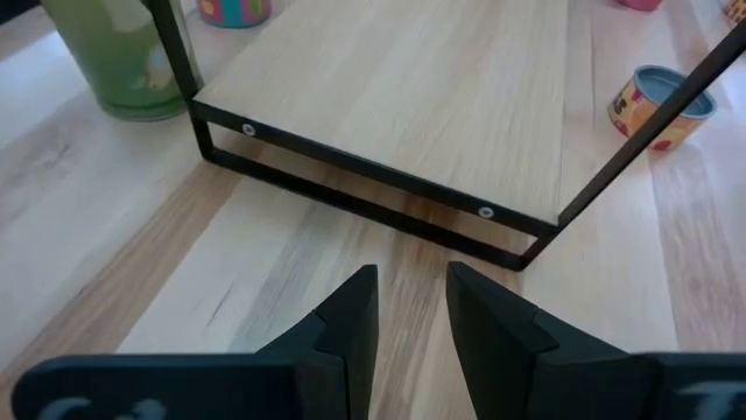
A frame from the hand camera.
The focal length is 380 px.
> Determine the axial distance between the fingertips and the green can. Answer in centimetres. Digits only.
12.7
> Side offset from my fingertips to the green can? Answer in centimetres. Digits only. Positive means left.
15.7
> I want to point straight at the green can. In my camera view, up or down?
up
